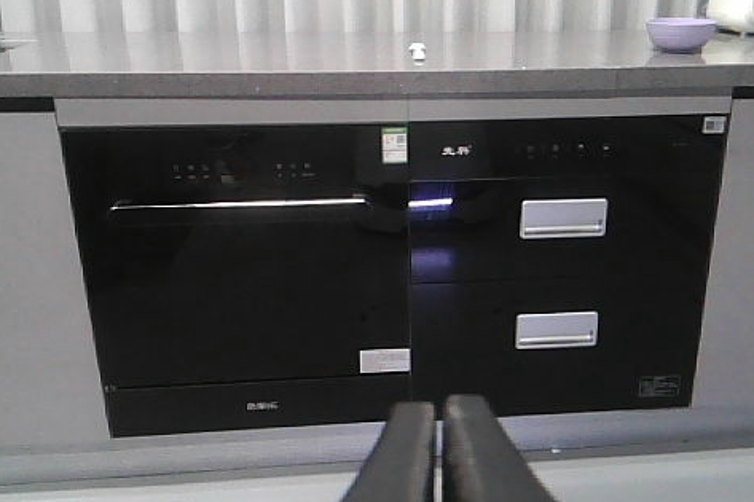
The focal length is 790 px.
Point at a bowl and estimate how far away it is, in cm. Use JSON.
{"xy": [671, 32], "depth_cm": 149.8}
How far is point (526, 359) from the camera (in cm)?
158.3
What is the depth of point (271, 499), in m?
1.56
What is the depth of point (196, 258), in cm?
142.0
